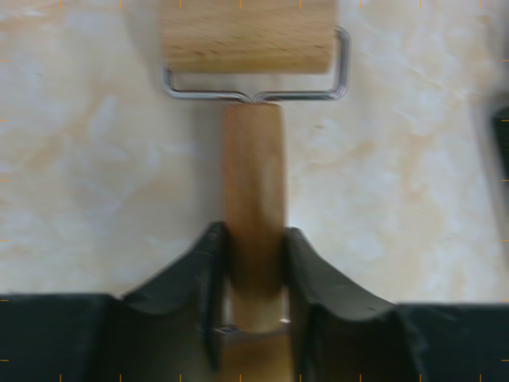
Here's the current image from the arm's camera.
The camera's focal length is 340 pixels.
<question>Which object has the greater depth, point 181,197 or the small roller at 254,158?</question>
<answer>Point 181,197.</answer>
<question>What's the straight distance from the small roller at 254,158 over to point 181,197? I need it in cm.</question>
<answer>4.2 cm.</answer>
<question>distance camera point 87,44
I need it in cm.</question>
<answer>13.3 cm.</answer>
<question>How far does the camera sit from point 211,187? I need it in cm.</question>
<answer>15.3 cm.</answer>
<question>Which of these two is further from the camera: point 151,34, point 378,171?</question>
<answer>Point 378,171.</answer>
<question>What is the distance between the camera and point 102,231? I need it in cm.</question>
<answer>14.1 cm.</answer>
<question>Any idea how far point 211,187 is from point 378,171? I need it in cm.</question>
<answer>8.8 cm.</answer>
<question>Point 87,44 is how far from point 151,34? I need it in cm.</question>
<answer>2.5 cm.</answer>
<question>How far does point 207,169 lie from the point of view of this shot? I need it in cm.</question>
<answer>15.2 cm.</answer>
